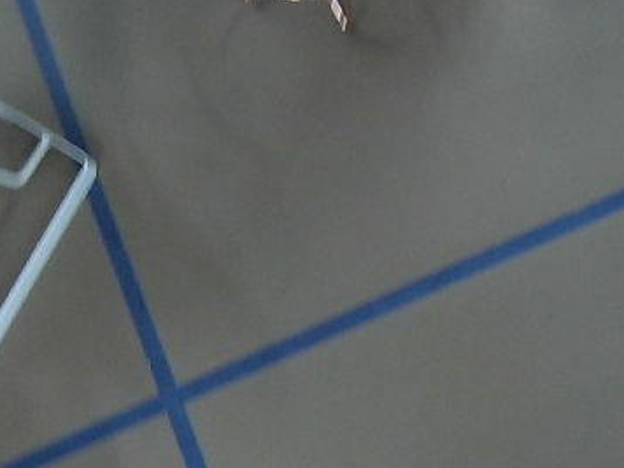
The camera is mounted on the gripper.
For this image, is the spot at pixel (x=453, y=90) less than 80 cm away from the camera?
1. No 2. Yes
2. Yes

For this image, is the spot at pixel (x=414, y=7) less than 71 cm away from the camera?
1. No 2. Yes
2. Yes

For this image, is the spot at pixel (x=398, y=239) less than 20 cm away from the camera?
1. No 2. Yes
1. No

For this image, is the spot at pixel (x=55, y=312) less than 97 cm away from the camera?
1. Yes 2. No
1. Yes

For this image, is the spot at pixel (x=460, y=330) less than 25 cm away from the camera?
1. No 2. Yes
1. No

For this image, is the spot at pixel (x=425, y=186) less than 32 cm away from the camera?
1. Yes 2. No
2. No

